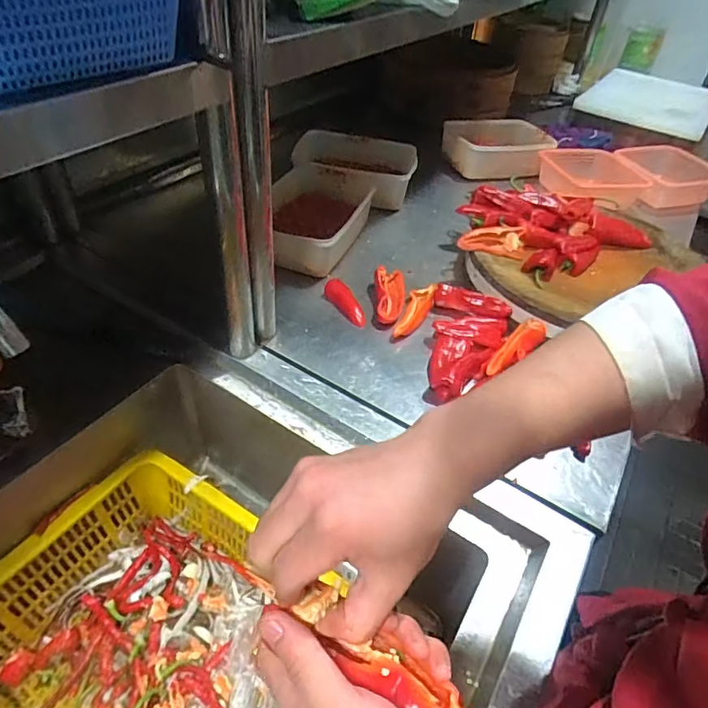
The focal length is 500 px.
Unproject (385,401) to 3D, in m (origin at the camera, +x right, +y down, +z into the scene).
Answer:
(0.043, 0.065, 0.686)

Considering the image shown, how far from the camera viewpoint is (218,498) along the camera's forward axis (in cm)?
69.3

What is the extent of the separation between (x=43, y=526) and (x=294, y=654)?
54.9 centimetres

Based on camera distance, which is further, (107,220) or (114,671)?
(107,220)

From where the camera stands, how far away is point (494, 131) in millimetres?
1289

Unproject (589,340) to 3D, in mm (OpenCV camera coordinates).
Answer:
(142, -8, 303)

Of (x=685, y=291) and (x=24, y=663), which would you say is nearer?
(x=685, y=291)

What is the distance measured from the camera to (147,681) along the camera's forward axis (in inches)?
24.42

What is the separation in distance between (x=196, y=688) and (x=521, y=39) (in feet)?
6.306

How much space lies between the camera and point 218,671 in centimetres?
61.3

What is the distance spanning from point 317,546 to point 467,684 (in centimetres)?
34.4

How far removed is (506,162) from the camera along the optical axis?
1.229m

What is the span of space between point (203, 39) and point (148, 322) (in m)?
0.442

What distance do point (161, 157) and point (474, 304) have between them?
75.0 centimetres

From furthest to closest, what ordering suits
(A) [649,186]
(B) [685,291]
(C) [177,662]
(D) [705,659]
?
1. (A) [649,186]
2. (C) [177,662]
3. (B) [685,291]
4. (D) [705,659]

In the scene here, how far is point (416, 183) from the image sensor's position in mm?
1187

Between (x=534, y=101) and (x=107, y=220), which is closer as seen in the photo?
(x=107, y=220)

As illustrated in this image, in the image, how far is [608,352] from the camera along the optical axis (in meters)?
0.291

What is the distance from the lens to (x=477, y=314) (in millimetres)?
823

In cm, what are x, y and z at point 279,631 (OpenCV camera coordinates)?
(-3.6, 13.5, 24.3)

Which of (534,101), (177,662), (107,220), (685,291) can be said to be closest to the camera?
(685,291)

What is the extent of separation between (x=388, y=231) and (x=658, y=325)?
0.772 m

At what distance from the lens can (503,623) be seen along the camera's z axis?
20.14 inches
